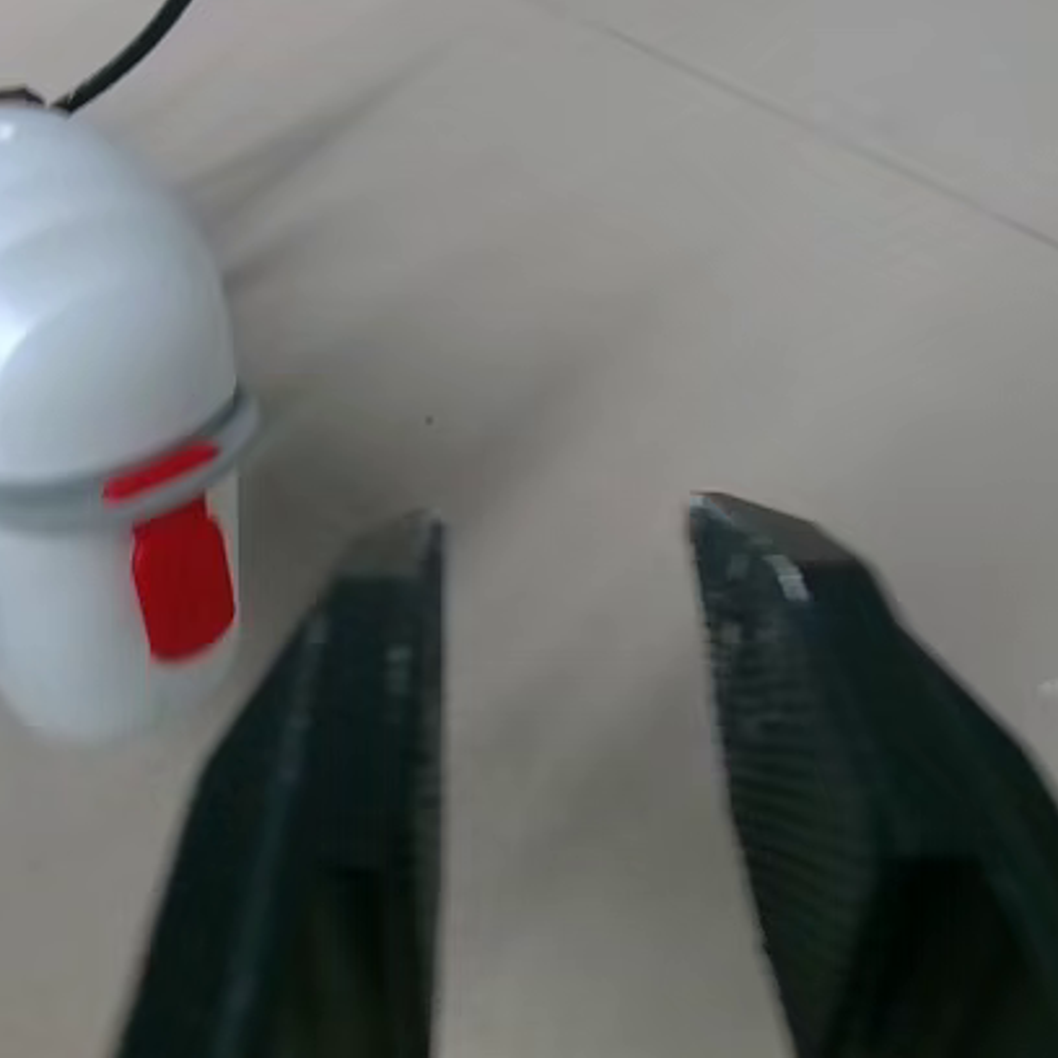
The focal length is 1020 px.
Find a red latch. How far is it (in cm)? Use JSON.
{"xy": [182, 574], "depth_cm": 14.2}
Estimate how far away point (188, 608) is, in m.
0.146
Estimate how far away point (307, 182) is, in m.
0.342
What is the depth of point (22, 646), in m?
0.147
